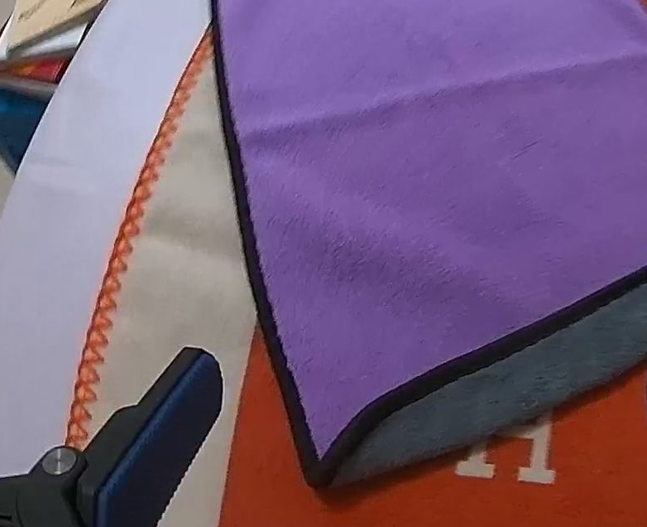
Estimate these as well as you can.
Operator: Verify: the point at (254, 106) has smaller depth from the camera than the point at (315, 384). True or false?
Robot: false
Operator: Camera distance of the purple towel @ (457, 121)?
Robot: roughly 24.6 cm
Operator: Tell which is farther away: the point at (516, 261) or the point at (570, 45).
Robot: the point at (570, 45)
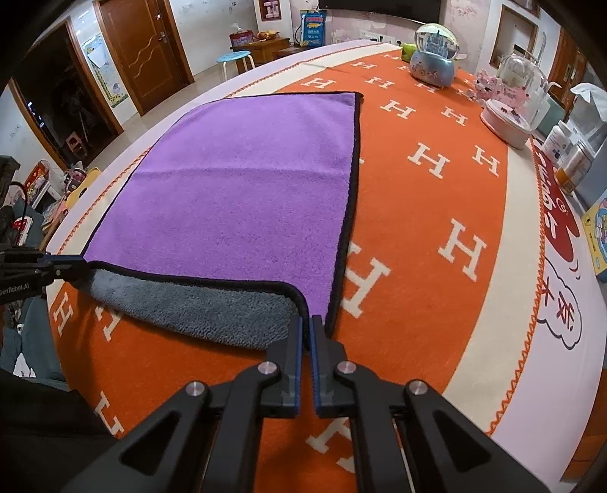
Operator: Verify: the orange H-patterned tablecloth @ (436, 212) has smaller depth from the camera than the point at (170, 110). True or false?
Robot: true
Operator: Camera distance of the point at (395, 377)?
Robot: roughly 13.3 cm
Operator: Tell which is farther away: the point at (470, 230) or the point at (211, 110).
Robot: the point at (211, 110)
